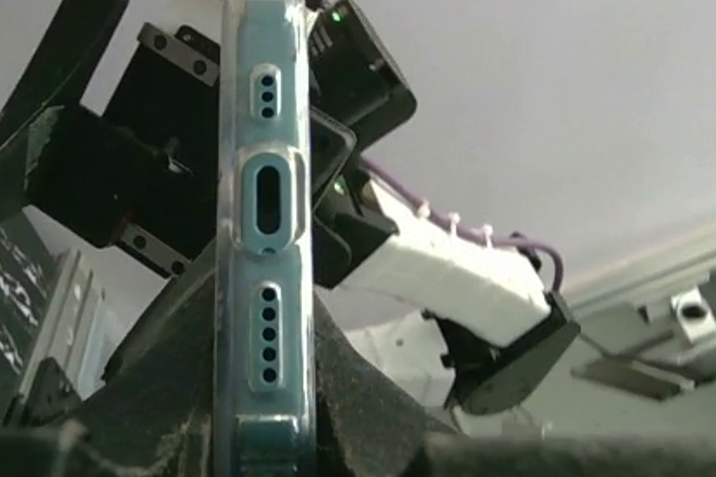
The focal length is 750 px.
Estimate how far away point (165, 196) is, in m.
0.320
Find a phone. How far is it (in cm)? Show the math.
Pixel: (266, 276)
Edge pixels: (217, 260), (311, 260)
Apparent size = 311 − 217 = 94 px
Physical size ≈ 1.1 cm
Distance from the camera = focal length × physical size ÷ apparent size = 750 × 1.1 ÷ 94 = 8.8 cm
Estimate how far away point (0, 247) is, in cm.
67.8
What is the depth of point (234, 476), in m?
0.081
